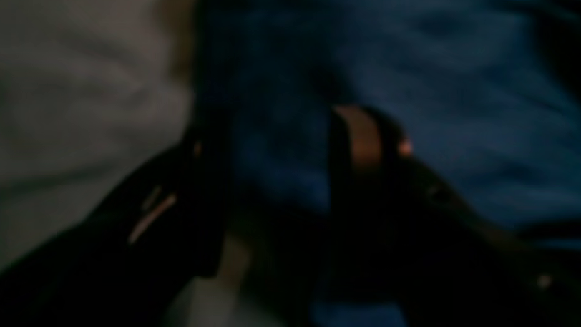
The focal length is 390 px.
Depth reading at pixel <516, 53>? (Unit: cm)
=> 17.7 cm
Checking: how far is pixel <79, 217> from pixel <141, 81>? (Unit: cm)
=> 5.3 cm
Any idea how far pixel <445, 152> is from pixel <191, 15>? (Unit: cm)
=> 11.4 cm
